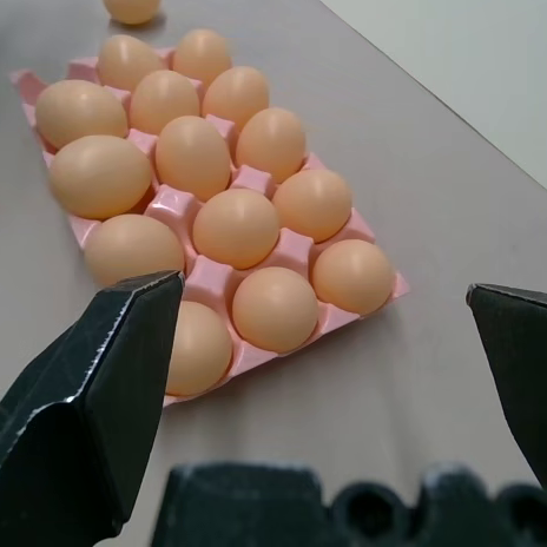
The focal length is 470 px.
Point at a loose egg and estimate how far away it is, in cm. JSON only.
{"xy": [131, 0], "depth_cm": 35.8}
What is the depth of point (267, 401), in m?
0.22
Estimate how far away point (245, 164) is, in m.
0.26
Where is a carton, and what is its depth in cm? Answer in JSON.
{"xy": [30, 80], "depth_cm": 27.5}
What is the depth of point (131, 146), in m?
0.23
